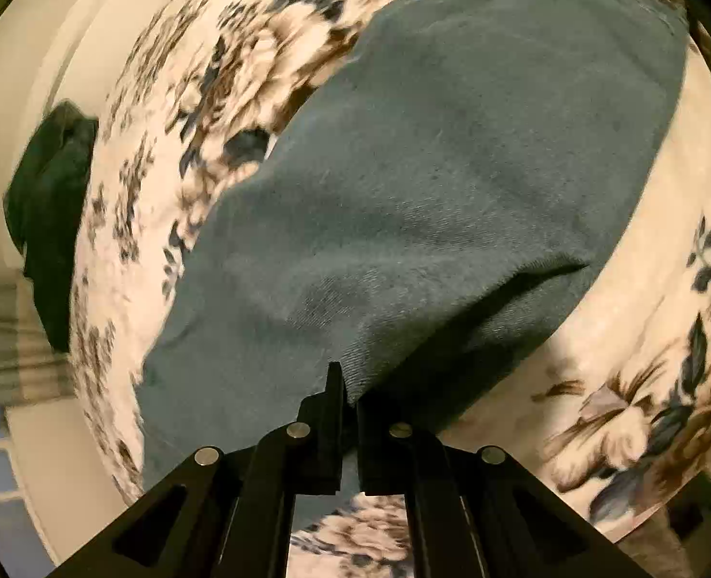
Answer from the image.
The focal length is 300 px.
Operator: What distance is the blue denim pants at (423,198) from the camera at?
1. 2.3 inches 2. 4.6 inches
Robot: 2
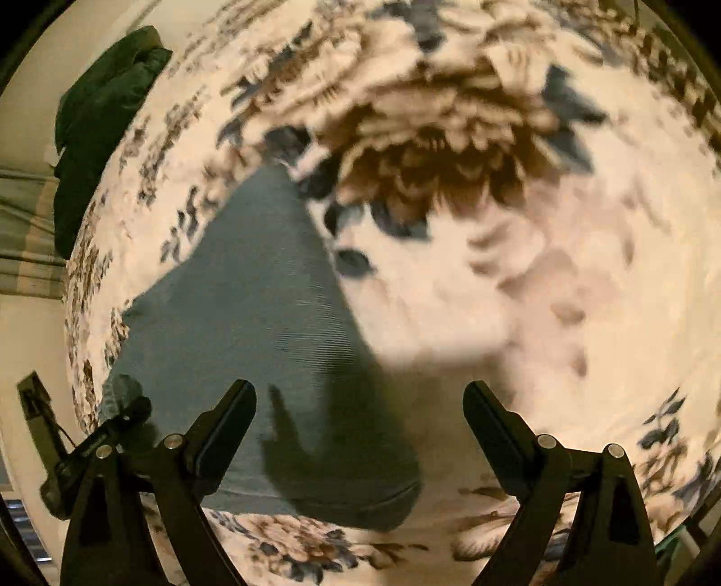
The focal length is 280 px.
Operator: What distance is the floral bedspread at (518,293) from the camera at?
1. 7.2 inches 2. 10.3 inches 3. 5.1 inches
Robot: 3
